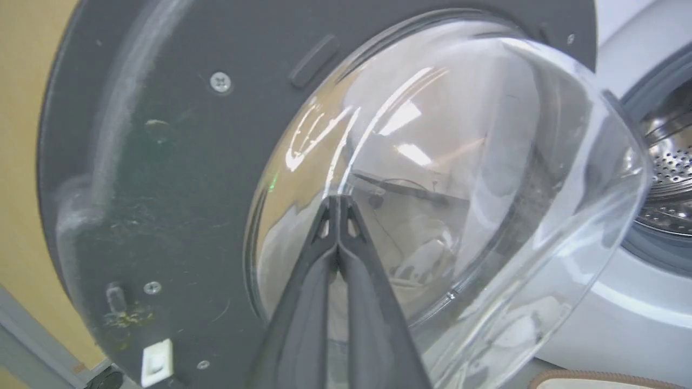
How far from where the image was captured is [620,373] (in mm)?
428

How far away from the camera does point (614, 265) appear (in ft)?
1.239

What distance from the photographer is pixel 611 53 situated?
0.914 ft

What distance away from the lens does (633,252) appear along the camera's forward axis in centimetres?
35.7

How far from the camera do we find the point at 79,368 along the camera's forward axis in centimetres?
56.1

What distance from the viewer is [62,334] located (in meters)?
0.525
